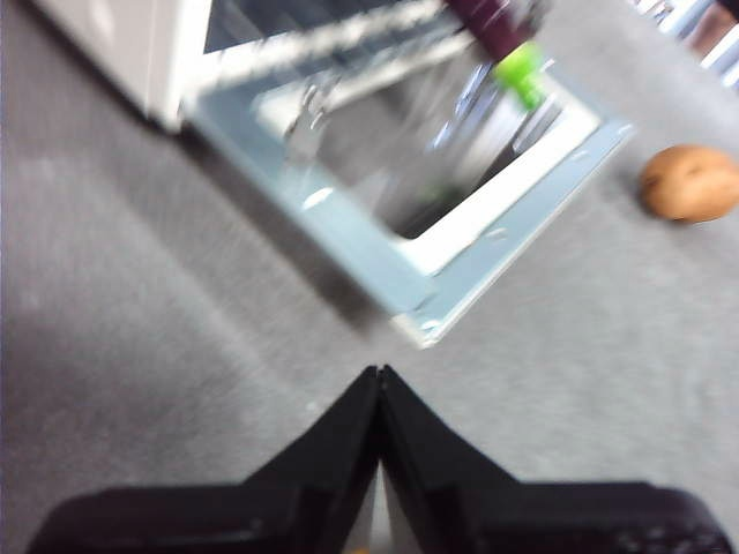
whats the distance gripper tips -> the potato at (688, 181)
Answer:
The potato at (688, 181) is 385mm away.
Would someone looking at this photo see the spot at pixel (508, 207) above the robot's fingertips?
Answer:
Yes.
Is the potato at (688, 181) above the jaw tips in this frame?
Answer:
Yes.
